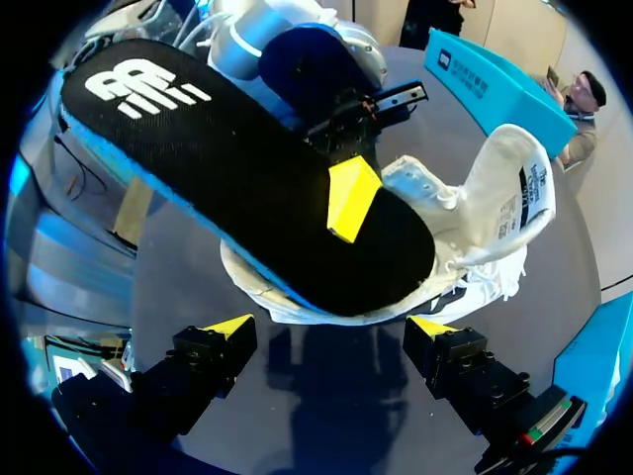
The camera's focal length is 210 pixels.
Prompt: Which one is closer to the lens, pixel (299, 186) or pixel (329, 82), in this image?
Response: pixel (299, 186)

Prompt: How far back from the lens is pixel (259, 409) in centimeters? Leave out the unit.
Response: 15.7

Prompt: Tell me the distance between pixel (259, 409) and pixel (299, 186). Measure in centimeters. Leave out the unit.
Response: 21.8

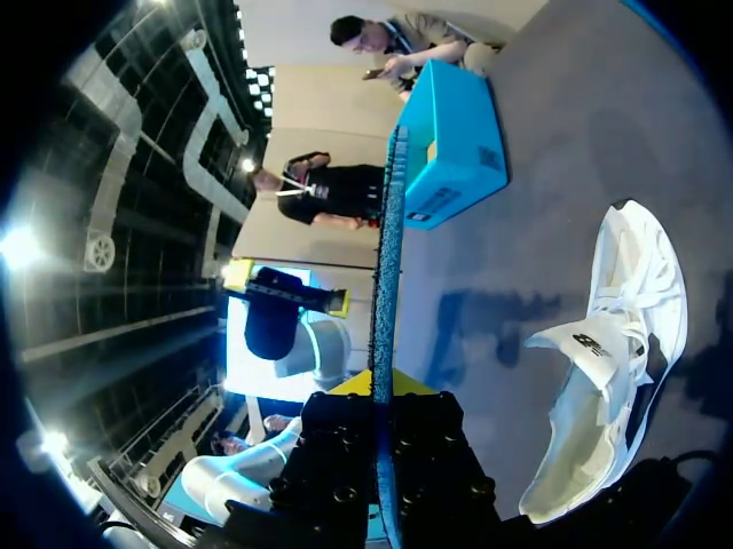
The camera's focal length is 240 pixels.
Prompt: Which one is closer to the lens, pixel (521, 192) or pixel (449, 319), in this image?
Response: pixel (521, 192)

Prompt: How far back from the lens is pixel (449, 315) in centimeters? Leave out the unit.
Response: 53.9

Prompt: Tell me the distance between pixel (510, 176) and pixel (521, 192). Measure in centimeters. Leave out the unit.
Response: 4.5

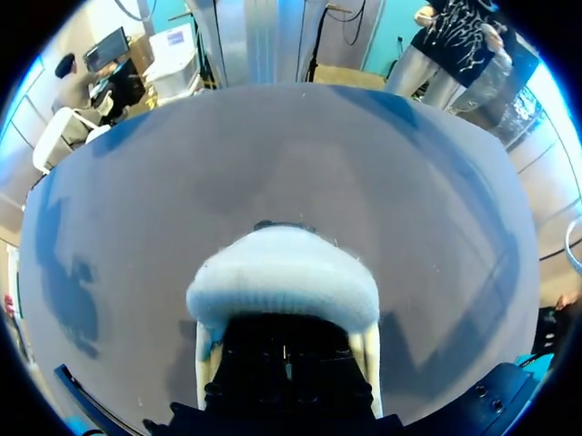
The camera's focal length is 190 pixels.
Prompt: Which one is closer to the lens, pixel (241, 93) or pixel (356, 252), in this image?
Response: pixel (356, 252)

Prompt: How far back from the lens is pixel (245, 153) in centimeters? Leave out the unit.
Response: 17.8

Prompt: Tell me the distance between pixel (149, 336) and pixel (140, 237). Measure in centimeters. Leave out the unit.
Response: 9.4

